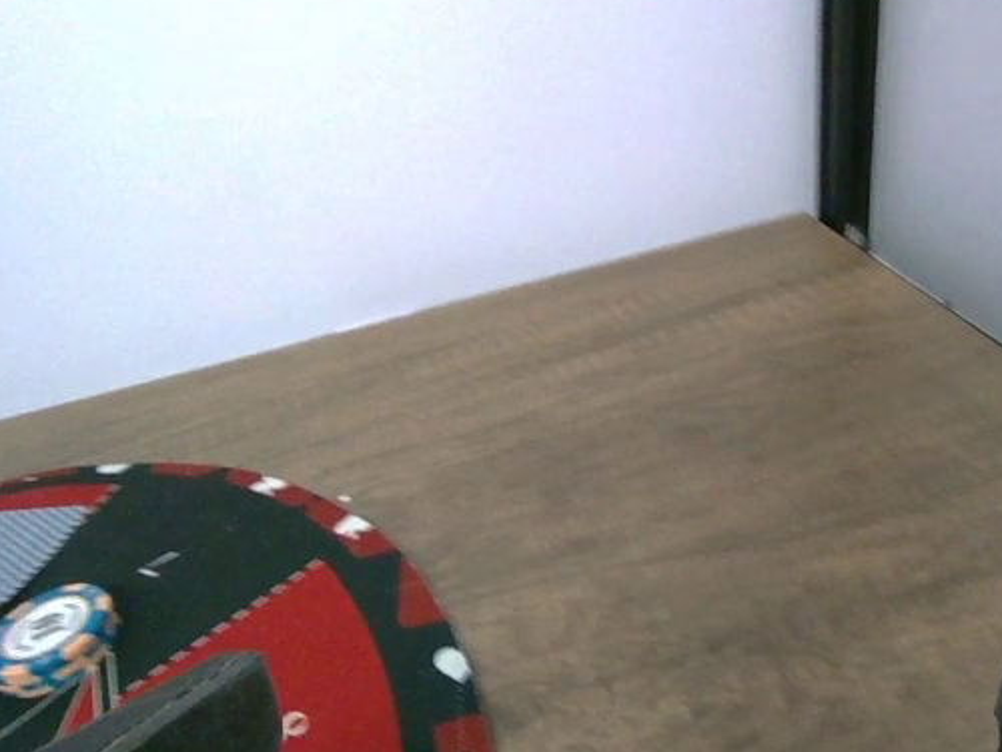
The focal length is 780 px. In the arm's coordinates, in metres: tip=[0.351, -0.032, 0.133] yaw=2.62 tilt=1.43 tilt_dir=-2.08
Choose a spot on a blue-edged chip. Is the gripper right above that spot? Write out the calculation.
Blue-edged chip: at (57, 634)
Where the gripper would land: below the image
Offset right in the image ≈ -0.215 m
Offset up in the image ≈ 0.120 m
Image right, in the arm's axes = (cos(yaw), sin(yaw)) = (cos(2.62), sin(2.62)) = (-0.867, 0.498)
Image up, in the arm's axes = (-sin(yaw), cos(yaw)) = (-0.498, -0.867)
Move = offset right × image right + offset up × image up = -0.215 × (-0.867, 0.498) + 0.120 × (-0.498, -0.867) = (0.127, -0.211) m
New position = tip + move = (0.351, -0.032) + (0.127, -0.211) = (0.478, -0.243) m
Distance to move = √(0.127² + (-0.211)²) = 0.246 m
Lined up (within 0.02 m)? 0.246 ≥ 0.02, so no
